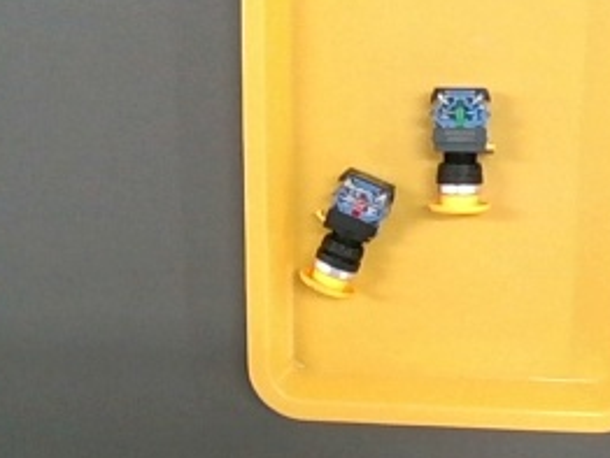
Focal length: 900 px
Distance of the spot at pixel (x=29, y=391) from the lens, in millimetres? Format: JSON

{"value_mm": 671}

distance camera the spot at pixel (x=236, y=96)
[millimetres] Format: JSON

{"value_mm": 598}

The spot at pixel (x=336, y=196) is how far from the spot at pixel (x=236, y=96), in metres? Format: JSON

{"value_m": 0.097}

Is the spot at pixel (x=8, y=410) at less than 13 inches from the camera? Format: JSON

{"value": false}

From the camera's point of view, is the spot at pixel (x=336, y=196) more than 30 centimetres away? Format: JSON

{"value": true}

